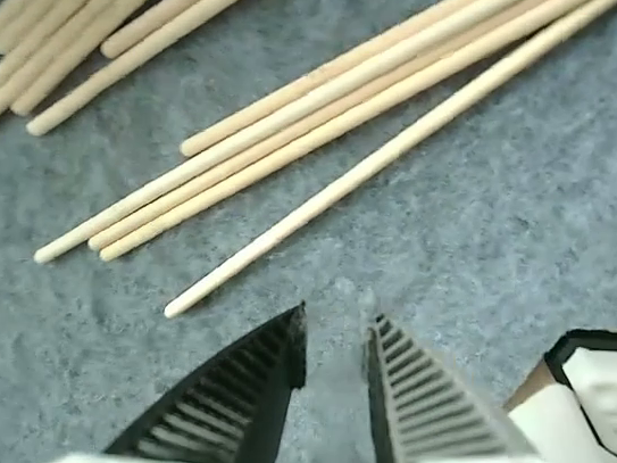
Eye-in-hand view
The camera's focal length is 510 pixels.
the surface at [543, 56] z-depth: 14.9 cm
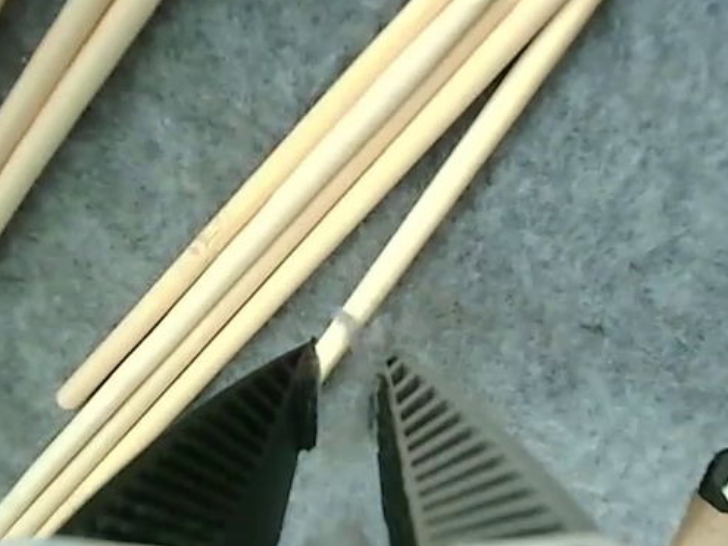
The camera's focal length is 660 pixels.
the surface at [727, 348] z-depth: 14.1 cm
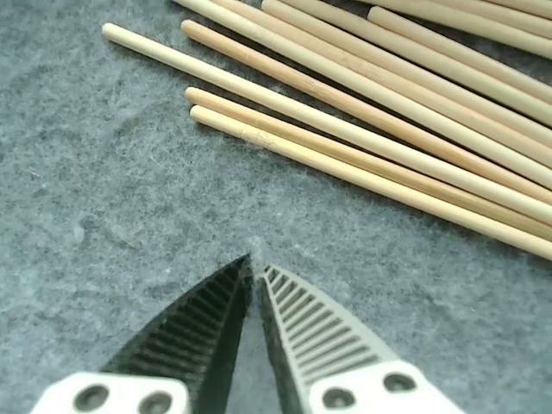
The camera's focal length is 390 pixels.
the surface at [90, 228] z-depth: 14.3 cm
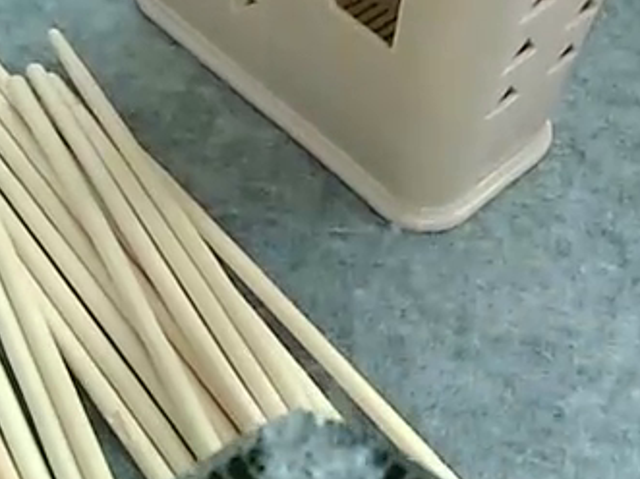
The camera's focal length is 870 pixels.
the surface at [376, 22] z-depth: 22.2 cm
